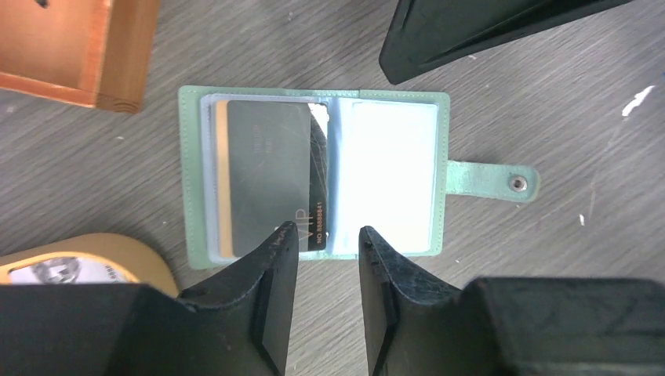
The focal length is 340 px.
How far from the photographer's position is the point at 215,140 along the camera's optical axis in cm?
17.9

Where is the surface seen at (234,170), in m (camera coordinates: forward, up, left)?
(0.183, 0.011, 0.053)

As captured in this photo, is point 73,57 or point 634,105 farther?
point 634,105

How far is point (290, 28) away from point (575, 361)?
0.654 feet

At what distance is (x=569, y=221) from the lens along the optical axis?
0.240 metres

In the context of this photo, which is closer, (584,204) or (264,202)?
(264,202)

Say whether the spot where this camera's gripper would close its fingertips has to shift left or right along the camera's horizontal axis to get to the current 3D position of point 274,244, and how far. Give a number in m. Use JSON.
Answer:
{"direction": "left", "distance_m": 0.017}

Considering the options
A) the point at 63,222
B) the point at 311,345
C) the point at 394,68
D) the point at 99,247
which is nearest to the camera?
the point at 394,68

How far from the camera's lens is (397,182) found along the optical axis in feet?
0.677

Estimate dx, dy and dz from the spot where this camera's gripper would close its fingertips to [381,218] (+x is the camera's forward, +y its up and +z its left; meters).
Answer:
(0.058, 0.000, -0.032)

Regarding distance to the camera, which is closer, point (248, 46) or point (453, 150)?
point (248, 46)

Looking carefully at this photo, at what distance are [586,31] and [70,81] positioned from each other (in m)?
0.310

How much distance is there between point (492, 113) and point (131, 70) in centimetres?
21.0

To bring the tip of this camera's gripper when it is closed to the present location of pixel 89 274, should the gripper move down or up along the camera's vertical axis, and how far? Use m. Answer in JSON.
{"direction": "down", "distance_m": 0.029}

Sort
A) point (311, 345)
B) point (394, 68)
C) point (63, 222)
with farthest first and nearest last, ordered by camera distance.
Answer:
1. point (311, 345)
2. point (63, 222)
3. point (394, 68)

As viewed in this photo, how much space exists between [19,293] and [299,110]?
0.544 ft

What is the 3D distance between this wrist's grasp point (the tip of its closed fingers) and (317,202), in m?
0.052

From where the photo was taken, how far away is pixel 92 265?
0.611ft

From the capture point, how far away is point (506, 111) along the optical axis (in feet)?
0.721

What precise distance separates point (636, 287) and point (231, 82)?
193mm

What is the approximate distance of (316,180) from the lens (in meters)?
0.197

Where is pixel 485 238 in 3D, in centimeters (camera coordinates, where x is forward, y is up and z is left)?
(23.2, -3.3, -10.5)

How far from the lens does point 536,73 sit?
0.219 metres

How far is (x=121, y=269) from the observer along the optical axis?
0.151m

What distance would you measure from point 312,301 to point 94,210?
140mm

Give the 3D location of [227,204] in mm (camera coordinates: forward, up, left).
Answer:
(187, -8, 58)

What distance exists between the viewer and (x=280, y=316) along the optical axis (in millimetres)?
99
